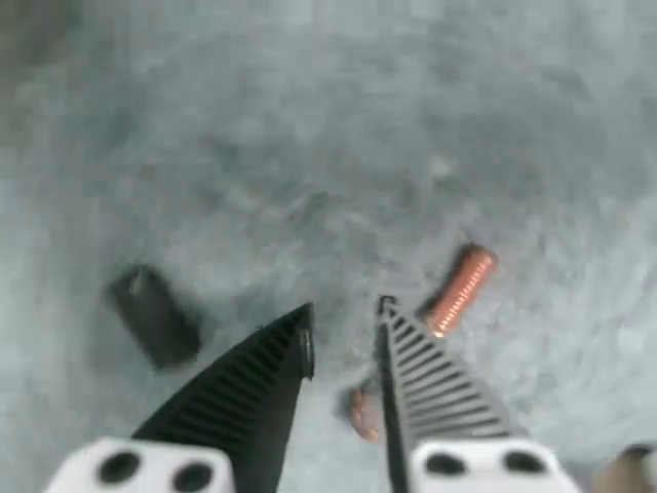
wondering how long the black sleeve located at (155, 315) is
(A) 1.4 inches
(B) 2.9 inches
(A)
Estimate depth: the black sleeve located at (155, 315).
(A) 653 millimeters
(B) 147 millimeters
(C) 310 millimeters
(B)
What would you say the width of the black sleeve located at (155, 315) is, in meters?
0.016 meters
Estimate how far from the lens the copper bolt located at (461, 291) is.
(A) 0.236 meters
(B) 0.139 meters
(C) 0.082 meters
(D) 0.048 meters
(B)
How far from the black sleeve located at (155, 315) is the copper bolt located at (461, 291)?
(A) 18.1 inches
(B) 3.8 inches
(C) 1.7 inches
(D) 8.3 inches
(B)
